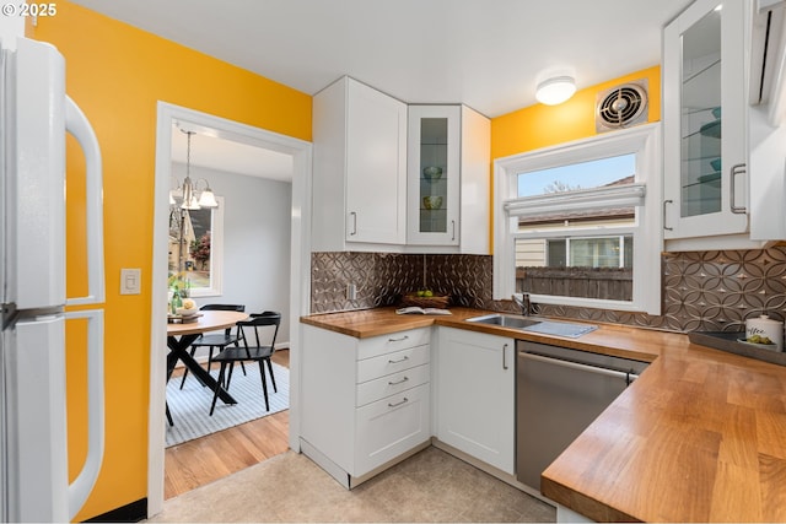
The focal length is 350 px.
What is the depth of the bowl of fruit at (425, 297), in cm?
277.7
